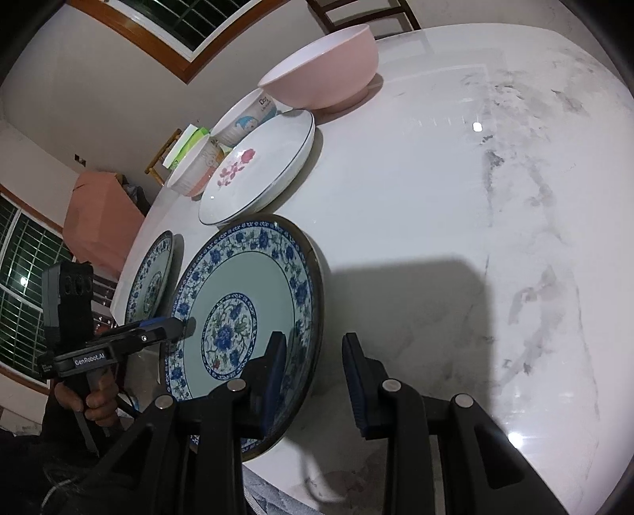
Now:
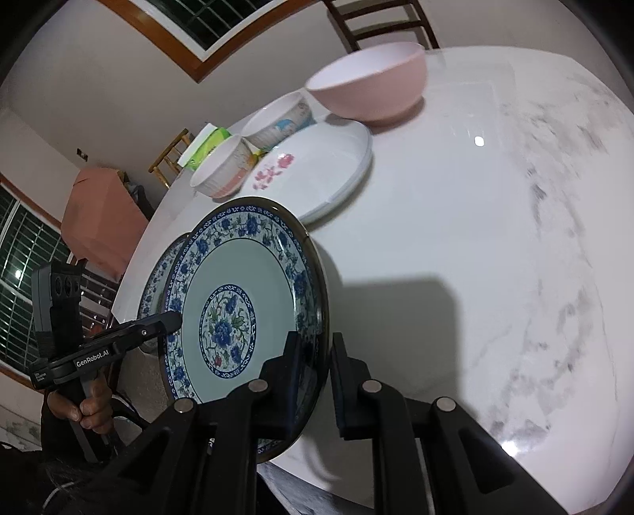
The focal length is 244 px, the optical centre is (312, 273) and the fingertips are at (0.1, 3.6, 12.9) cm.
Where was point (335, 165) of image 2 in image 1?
[285, 154]
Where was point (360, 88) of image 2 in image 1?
[300, 77]
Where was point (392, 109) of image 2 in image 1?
[342, 94]
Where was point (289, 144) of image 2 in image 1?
[249, 139]
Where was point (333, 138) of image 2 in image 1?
[284, 129]
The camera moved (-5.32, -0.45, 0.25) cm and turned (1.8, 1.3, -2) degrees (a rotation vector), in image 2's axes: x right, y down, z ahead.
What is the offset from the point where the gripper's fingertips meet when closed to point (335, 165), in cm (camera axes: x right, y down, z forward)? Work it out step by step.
Match in image 1: (285, 154)
Lens distortion: small
With the camera's turn undone = (285, 154) rotated by (-1.8, -1.3, 2) degrees = (284, 162)
Disparity in x = 284 − 335 = -51 px
Pixels from centre = 284 − 312 = -28 px
Depth = (focal length × move right − pixels from centre × move ahead) / disparity = (244 × (-5.32) − (-28) × 0.25) / (-51) = (-1298.08 − (-7)) / (-51) = -1291.08 / (-51) = 25.3 cm
Right of the camera ≈ 2.5 cm
Down from the camera ≈ -12.1 cm
From the fingertips = (right, down, depth) − fingertips = (2.5, -12.1, 25.3) − (0.1, 3.6, 12.9) = (2.4, -15.7, 12.4) cm
Between the fingers? no
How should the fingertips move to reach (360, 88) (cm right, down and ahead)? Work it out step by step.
Match in image 1: (300, 77)
Lens distortion: too large to triangulate
Estimated depth ≈ 17.6 cm
Right of the camera ≈ 4.4 cm
Down from the camera ≈ -17.4 cm
From the fingertips = (right, down, depth) − fingertips = (4.4, -17.4, 17.6) − (0.1, 3.6, 12.9) = (4.3, -21.0, 4.7) cm
Between the fingers? no
